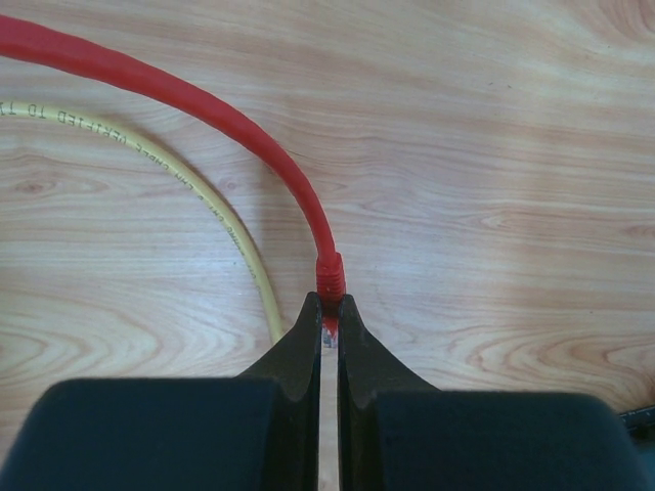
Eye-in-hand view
Camera distance of the spot at pixel (x=189, y=48), in millimetres? Leave out the unit.
144
Guess how far the spot at pixel (x=178, y=119) is from the lens. Measure in millimetres. Leave out the unit.
151
What distance is the spot at pixel (x=8, y=155) from the camera at, in millimetres? Leave out the unit.
149
So how far away from us is the spot at pixel (x=237, y=356) in this picture, in millimetres? Leave out the unit.
185
distance from camera to the spot at pixel (x=4, y=124), in millimetres? Leave out the unit.
146
How far off is the spot at pixel (x=189, y=48) from the spot at pixel (x=4, y=124), in millimetres? Leave out the unit.
74
Distance of the spot at pixel (x=262, y=295) from the lens, in millimetres? Leave out the unit.
174
